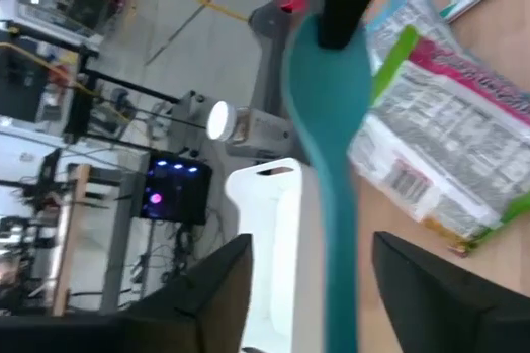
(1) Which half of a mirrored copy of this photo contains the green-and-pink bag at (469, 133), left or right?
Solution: Left.
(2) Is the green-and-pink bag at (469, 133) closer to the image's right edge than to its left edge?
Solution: Yes.
